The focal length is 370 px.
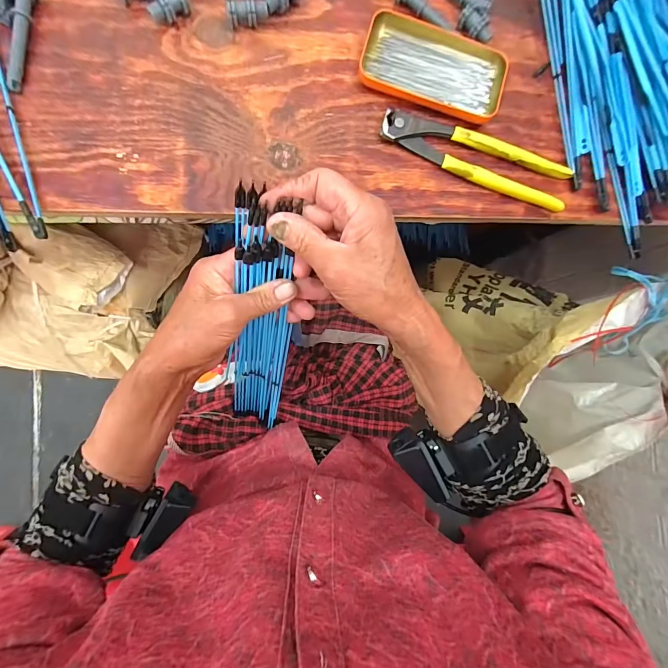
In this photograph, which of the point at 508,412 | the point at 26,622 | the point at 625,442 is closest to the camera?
the point at 26,622

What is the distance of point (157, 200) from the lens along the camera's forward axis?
34.7cm

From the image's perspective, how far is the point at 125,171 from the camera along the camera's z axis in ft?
1.134

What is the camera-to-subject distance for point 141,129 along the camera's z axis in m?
0.351

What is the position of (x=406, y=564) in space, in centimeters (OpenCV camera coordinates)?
(5.0, 15.9, 25.4)

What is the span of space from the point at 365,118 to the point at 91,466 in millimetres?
404

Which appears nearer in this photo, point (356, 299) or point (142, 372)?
point (356, 299)

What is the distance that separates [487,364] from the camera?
780mm

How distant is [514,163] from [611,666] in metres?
0.410

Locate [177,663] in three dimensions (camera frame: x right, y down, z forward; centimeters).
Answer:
(-7.8, 16.4, 18.3)

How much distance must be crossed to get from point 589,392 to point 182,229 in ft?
2.515

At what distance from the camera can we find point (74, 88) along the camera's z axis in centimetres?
34.7

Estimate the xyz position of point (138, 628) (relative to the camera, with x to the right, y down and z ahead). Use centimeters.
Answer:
(-10.8, 16.2, 20.3)

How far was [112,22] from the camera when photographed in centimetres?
35.9

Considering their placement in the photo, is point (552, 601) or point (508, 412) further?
point (508, 412)

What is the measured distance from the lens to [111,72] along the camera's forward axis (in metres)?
0.351

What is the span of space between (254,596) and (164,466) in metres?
0.332

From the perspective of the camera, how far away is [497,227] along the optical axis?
105.0 centimetres

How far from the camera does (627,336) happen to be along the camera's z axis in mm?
565

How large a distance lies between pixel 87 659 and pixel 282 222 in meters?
0.263

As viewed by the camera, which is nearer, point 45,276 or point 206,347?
point 206,347

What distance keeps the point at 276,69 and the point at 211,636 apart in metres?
0.459

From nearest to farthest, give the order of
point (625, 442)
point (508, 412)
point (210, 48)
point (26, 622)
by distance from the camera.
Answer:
point (26, 622), point (508, 412), point (210, 48), point (625, 442)
